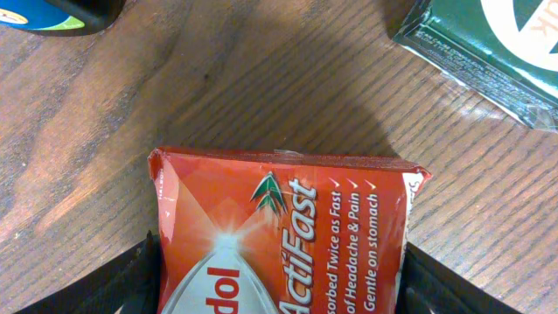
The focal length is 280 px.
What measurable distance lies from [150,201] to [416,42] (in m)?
0.117

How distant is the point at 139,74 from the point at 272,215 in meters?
0.081

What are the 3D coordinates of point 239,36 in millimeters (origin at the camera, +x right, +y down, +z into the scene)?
(-15, -47, 110)

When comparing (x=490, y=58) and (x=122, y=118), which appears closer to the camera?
(x=490, y=58)

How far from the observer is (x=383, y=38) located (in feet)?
0.352

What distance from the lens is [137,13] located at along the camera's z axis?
11.1 centimetres

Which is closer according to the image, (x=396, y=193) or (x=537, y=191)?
(x=396, y=193)

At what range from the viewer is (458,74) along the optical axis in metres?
0.102

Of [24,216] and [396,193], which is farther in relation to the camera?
[24,216]

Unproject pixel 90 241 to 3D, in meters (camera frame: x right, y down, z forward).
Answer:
(-0.079, 0.036, 0.117)

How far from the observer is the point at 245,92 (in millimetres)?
110

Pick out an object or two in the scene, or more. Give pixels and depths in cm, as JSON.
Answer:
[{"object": "counter", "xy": [261, 79], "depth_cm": 11.0}, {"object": "red pack", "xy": [279, 219], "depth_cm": 7.9}, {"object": "red ActiFast box", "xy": [279, 236], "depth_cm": 7.9}]

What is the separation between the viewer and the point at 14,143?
0.117 meters

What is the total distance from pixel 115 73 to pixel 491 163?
15.2 centimetres

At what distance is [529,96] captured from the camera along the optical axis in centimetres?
8.8

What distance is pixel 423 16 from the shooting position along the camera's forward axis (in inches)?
3.31

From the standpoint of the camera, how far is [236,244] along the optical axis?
8.0 cm

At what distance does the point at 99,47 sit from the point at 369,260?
12.7 centimetres
